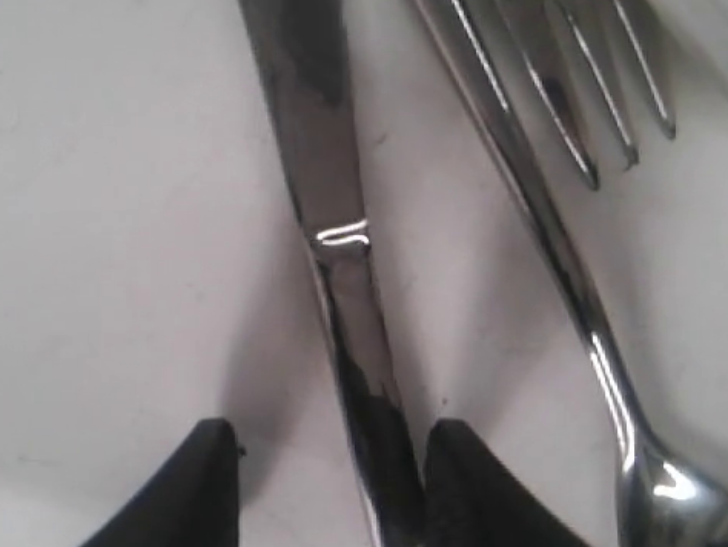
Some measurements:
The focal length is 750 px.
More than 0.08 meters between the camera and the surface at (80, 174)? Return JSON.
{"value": true}
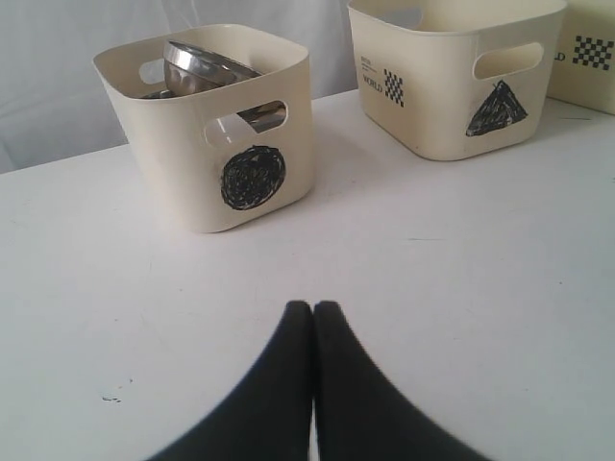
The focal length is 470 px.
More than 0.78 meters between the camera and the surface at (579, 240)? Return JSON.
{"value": false}
